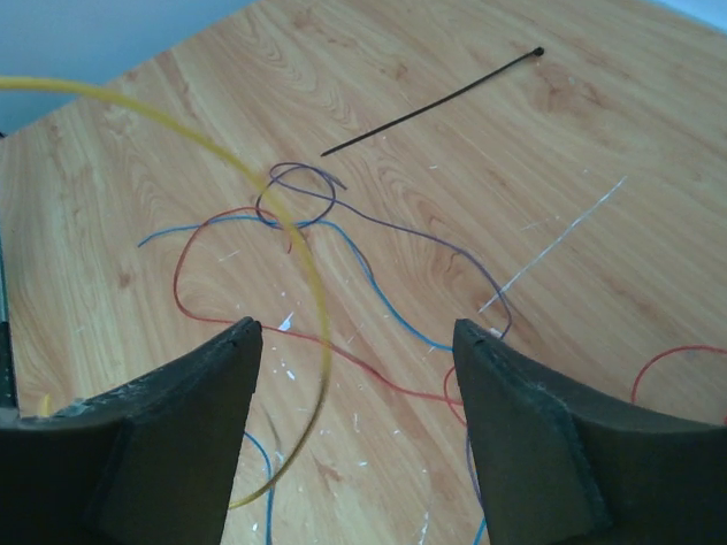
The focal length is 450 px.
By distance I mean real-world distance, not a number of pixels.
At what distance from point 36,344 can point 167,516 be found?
1.365 feet

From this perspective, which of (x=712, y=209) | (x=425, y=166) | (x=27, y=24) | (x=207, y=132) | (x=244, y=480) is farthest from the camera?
(x=27, y=24)

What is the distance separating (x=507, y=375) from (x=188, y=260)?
0.367 metres

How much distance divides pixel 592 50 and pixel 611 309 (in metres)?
0.282

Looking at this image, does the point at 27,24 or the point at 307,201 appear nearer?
the point at 307,201

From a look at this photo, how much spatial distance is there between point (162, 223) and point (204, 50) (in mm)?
289

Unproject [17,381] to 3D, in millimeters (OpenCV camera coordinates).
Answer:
(-299, 94, 380)

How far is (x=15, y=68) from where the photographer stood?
0.576m

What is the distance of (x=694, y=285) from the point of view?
11.99 inches

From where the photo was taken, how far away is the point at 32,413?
0.361 meters

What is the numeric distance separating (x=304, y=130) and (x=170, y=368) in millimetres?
406

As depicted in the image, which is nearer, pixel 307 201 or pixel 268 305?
pixel 268 305

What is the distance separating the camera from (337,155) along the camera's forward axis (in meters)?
0.437

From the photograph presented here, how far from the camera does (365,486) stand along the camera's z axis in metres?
0.284

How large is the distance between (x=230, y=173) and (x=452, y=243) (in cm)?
24.2

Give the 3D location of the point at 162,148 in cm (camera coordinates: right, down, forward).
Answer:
(-22.7, -14.0, 49.9)

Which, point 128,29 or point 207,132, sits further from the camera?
point 128,29

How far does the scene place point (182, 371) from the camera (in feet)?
0.312

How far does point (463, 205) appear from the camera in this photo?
378mm

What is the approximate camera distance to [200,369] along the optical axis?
9.6cm

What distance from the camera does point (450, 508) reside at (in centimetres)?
26.9

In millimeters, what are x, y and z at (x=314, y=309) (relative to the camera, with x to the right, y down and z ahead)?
(-39, 30, 356)

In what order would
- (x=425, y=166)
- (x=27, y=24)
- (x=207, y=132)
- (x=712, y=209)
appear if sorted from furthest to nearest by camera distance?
1. (x=27, y=24)
2. (x=207, y=132)
3. (x=425, y=166)
4. (x=712, y=209)
